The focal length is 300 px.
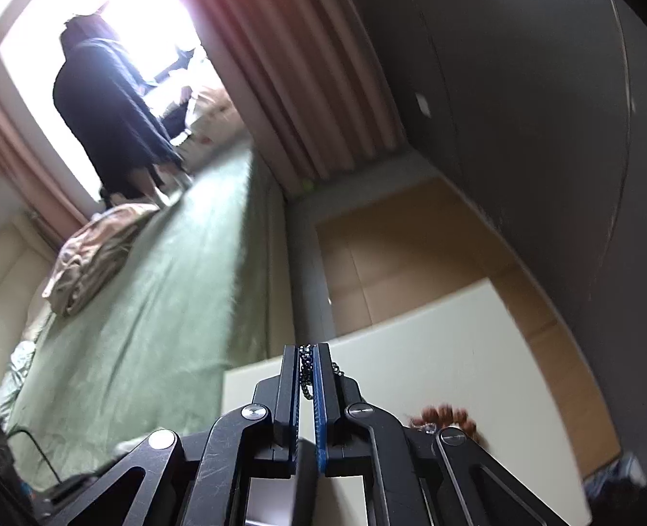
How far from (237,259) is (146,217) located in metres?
1.013

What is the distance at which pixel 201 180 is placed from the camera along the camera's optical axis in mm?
1380

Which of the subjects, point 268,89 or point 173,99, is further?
point 173,99

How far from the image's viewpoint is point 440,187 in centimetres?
129.5

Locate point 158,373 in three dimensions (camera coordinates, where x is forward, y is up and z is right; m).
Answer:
(0.511, -0.224, -0.336)

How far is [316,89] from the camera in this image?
52.39 inches

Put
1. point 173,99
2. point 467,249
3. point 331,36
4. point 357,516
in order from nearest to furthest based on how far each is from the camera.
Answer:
point 357,516 < point 467,249 < point 331,36 < point 173,99

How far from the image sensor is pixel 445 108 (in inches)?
38.28

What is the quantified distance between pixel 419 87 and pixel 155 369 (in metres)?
1.380

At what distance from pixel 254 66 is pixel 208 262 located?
42.79 inches

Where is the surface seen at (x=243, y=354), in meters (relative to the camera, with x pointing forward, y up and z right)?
(0.552, -0.180, -0.156)

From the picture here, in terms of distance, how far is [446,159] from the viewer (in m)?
1.219

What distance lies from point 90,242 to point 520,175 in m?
1.945

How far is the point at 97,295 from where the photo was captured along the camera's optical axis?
1002mm

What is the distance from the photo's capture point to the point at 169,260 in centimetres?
86.3

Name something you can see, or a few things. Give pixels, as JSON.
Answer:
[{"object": "thin silver chain necklace", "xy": [306, 370]}]

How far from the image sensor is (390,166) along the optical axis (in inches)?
62.83

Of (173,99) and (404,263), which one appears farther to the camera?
(173,99)
